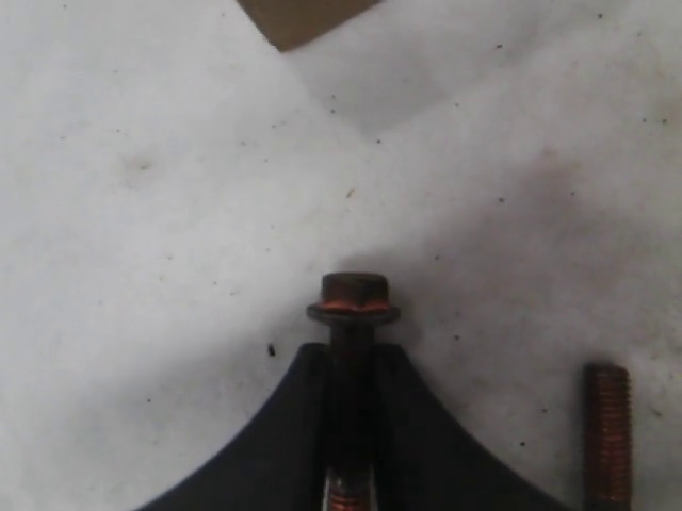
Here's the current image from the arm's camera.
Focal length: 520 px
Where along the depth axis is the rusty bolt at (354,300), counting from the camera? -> Looks like 10.1cm.
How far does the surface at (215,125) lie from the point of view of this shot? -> Close to 12.2cm.
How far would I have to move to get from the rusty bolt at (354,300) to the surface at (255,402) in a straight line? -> roughly 3.8cm
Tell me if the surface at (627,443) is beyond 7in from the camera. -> no
